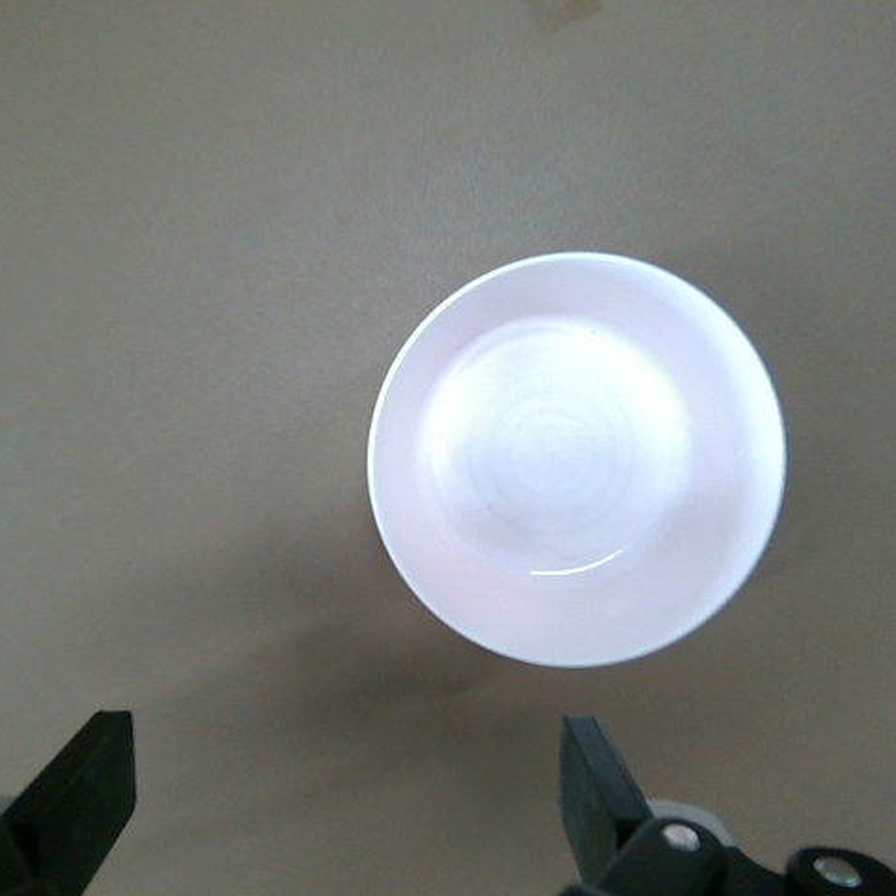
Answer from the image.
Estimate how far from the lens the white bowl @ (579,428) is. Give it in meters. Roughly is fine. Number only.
0.25
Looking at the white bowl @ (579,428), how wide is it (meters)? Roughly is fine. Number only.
0.12
